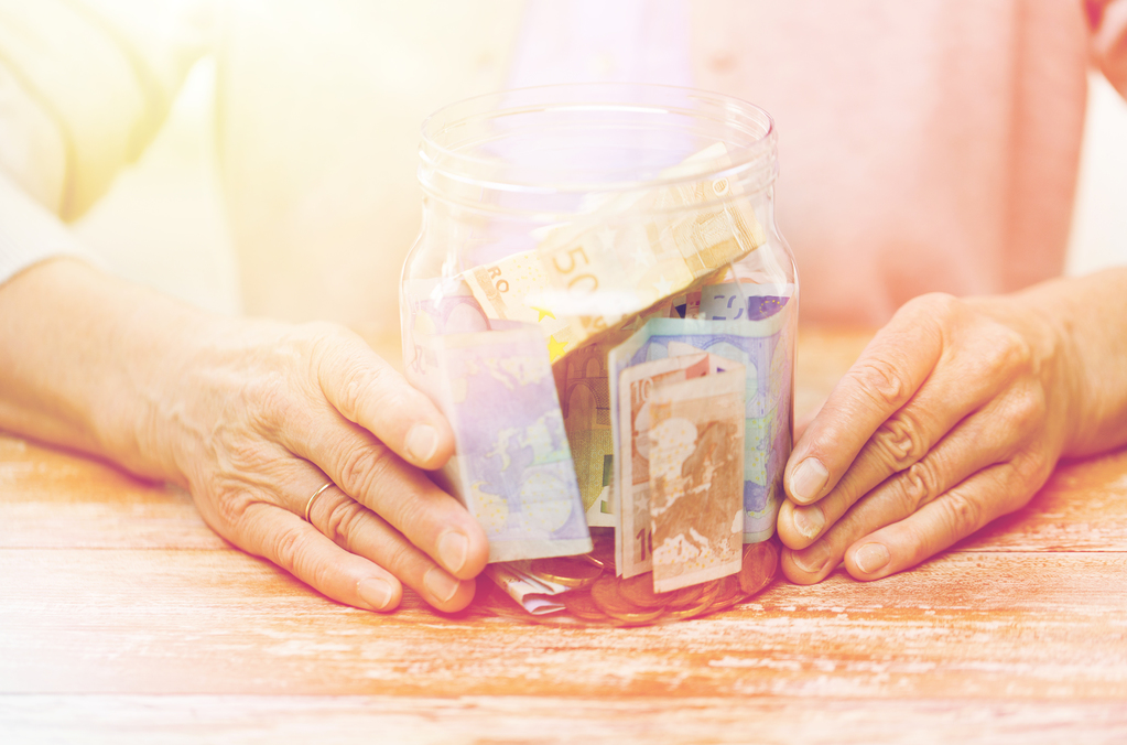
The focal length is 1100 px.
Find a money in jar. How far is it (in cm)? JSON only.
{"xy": [607, 336], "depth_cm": 33.1}
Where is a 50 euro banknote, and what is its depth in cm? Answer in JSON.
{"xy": [620, 257], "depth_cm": 32.8}
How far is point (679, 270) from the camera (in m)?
0.33
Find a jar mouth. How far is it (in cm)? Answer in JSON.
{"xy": [591, 144], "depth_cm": 44.1}
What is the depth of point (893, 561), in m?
0.38
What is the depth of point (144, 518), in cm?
44.5
